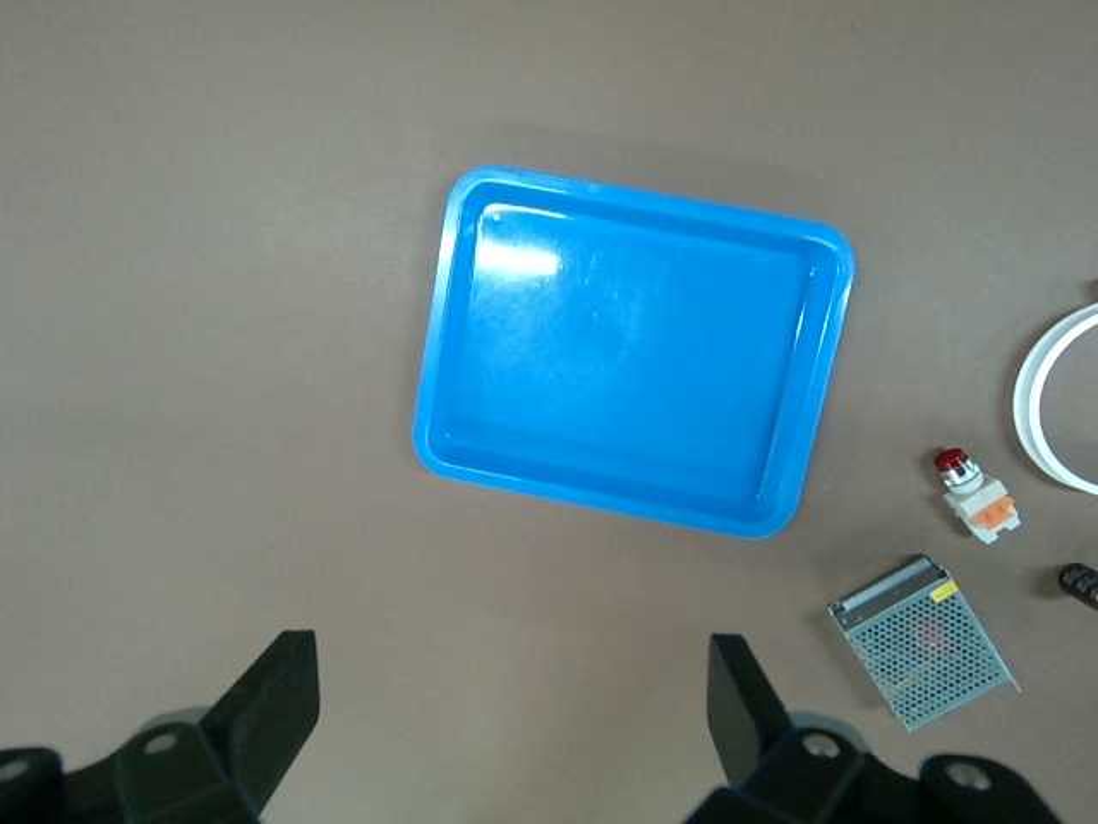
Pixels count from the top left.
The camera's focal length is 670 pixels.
which direction does the blue tray at <630, 352> need to be dragged to reach the capacitor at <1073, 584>, right or left?

Right.

Should the capacitor go down or up in the frame in order to reach the blue tray at <630, 352>?

Up.

Estimate the width of the blue tray at <630, 352>: is it above 22 cm?

Yes.

